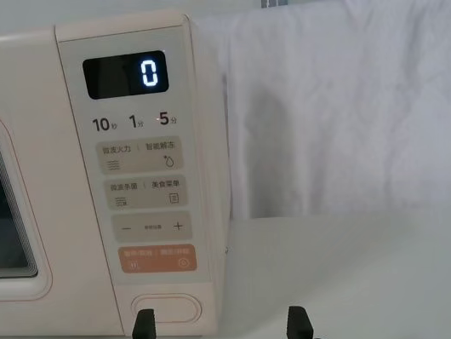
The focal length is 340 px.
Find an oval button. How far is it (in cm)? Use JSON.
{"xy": [174, 308], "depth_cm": 26.8}
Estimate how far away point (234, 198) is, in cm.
59.6
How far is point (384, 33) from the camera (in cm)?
48.8
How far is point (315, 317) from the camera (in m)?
0.304
